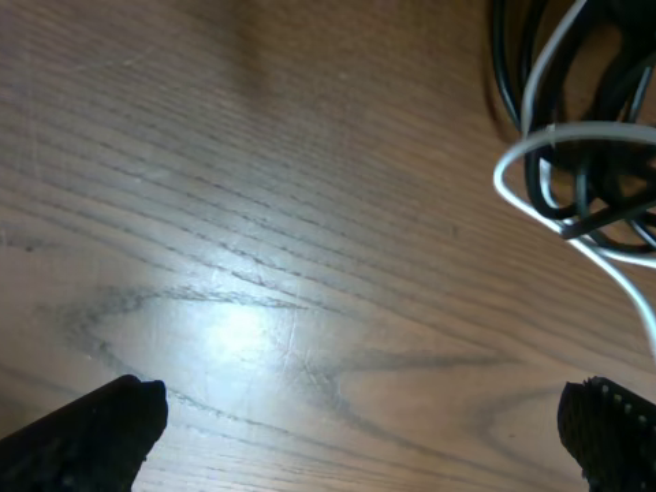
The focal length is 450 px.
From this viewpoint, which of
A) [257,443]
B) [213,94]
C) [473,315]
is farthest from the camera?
[257,443]

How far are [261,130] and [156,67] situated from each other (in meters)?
0.041

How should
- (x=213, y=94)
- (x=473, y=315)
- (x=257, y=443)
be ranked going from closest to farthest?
1. (x=213, y=94)
2. (x=473, y=315)
3. (x=257, y=443)

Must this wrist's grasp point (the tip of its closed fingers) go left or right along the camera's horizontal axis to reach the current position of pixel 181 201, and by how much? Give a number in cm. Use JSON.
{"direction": "left", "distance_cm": 6.4}

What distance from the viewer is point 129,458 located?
94mm

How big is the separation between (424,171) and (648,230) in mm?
113

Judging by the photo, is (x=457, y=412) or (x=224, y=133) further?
(x=457, y=412)

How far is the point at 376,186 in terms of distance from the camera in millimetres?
182

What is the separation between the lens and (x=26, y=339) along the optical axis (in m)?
0.199

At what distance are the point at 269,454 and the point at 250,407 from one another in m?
0.034

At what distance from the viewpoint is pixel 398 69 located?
16.3 cm

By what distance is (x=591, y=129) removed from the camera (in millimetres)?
172

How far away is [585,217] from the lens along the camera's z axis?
182 millimetres

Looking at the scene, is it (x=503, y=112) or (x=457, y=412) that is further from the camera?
(x=457, y=412)

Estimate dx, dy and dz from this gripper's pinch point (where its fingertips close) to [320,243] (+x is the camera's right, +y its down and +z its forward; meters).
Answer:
(-0.010, -0.035, 0.096)

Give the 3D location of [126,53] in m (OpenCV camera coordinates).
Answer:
(-0.068, -0.065, 0.156)

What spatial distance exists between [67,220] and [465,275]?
0.167 metres

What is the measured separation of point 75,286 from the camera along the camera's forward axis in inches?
7.49

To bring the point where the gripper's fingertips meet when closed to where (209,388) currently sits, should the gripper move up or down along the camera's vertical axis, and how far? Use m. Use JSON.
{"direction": "down", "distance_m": 0.035}

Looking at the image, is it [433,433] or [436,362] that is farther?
[433,433]

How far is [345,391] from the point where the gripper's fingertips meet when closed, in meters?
0.136

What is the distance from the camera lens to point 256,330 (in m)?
0.206

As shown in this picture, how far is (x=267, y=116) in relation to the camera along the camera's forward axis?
0.167 m

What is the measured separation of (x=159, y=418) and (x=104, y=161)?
0.105m

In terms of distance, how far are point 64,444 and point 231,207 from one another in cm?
11.7

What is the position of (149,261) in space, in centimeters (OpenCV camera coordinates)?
(-7.2, 0.6, 18.8)

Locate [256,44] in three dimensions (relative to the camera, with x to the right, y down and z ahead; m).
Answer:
(-0.025, -0.070, 0.157)
